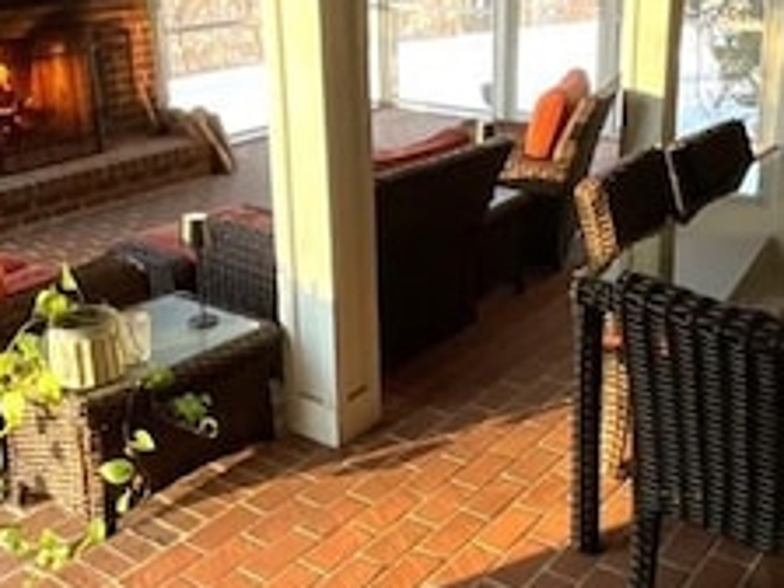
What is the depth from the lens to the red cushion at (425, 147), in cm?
354.7
